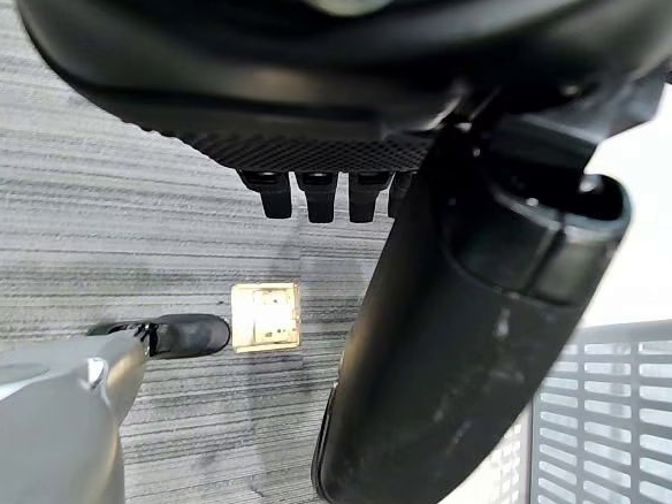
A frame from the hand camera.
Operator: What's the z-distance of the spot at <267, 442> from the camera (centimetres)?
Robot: 57.5 centimetres
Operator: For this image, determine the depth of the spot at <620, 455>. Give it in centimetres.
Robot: 23.7 centimetres
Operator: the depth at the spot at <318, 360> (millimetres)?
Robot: 620 millimetres
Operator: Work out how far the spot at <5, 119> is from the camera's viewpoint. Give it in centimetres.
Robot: 52.9 centimetres
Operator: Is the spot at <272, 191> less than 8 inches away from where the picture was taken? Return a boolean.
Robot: true
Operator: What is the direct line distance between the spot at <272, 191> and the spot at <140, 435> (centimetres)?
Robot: 55.0 centimetres
